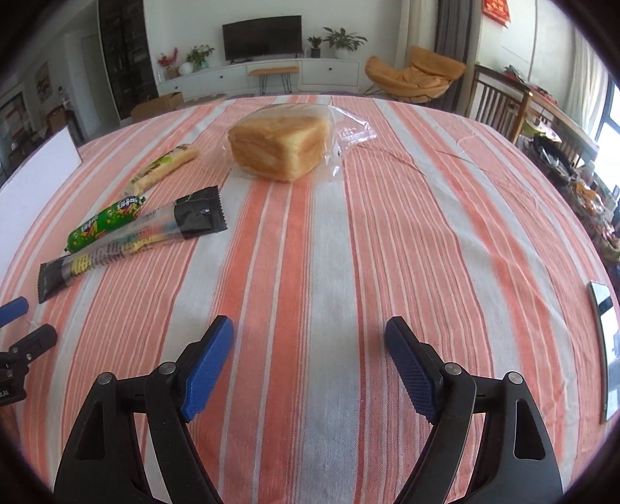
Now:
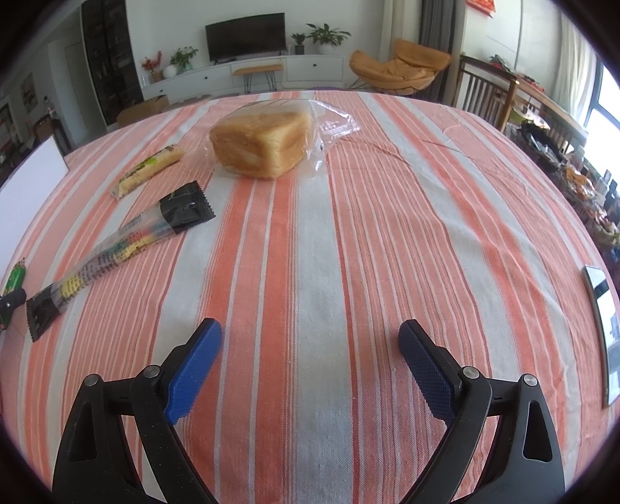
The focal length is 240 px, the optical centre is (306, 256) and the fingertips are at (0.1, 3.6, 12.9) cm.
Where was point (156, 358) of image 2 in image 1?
[166, 353]
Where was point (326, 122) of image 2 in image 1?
[343, 128]
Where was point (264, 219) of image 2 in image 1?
[280, 221]
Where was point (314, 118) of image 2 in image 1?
[333, 123]
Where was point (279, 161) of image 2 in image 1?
[297, 164]
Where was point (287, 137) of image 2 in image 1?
[306, 141]
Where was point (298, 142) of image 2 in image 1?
[316, 147]
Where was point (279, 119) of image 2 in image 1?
[299, 123]
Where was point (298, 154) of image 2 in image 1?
[316, 158]
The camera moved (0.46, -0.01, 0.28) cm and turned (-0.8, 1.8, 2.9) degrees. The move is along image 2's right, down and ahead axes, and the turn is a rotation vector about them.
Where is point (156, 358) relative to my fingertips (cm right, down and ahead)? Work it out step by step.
In image 1: (166, 353)
Lens distortion: too large to triangulate
Depth by eye ~ 10.4 cm
Right of the camera ~ -8.3 cm
Down from the camera ~ 5.6 cm
From the fingertips = (right, down, depth) - fingertips = (-8.3, 5.6, 10.4) - (0.1, 3.6, 12.9) = (-8.4, 2.0, -2.5) cm
Between the fingers? no
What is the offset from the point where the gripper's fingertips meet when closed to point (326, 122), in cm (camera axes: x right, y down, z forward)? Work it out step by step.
In image 1: (343, 128)
Lens distortion: too large to triangulate
Depth by eye ~ 18.6 cm
Right of the camera ~ 1.7 cm
Down from the camera ~ -11.8 cm
From the fingertips = (right, down, depth) - fingertips = (1.7, -11.8, 18.6) - (0.1, 3.6, 12.9) = (1.6, -15.4, 5.7) cm
Between the fingers? no
